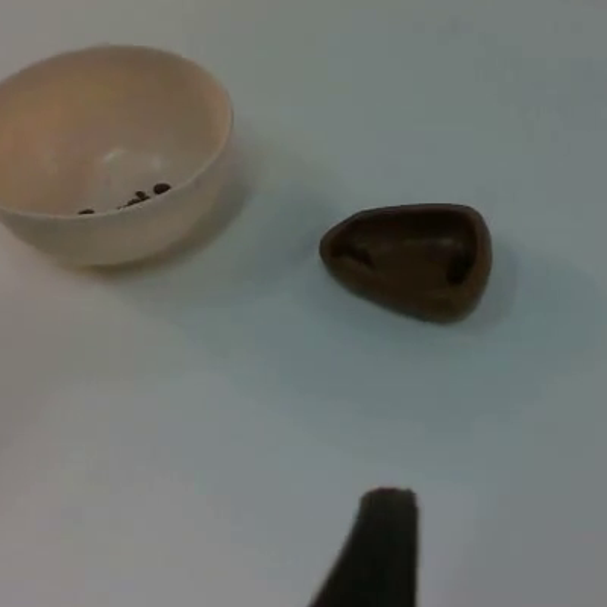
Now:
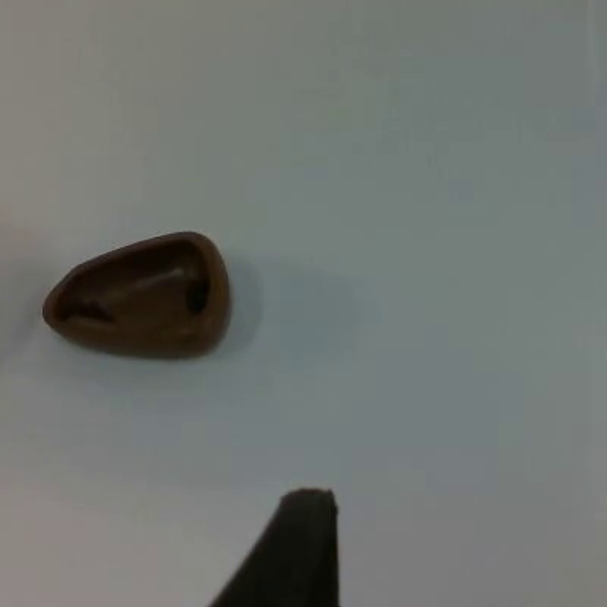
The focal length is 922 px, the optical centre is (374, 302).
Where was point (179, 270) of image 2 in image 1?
[449, 240]
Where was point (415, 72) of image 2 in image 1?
out of view
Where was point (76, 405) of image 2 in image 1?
[328, 336]
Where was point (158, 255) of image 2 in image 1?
[433, 221]
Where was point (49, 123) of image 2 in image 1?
[363, 80]
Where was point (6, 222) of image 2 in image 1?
[306, 159]
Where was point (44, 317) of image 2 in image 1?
[320, 251]
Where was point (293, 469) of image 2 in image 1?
[509, 453]
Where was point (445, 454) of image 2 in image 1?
out of view
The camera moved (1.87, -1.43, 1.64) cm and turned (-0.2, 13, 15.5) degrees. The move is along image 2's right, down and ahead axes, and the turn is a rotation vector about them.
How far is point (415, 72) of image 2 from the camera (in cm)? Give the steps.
In image 1: out of view, so can't triangulate
Depth by eye: about 63.5 cm
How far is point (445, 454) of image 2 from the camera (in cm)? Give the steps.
In image 1: out of view, so can't triangulate
Depth by eye: about 44.0 cm
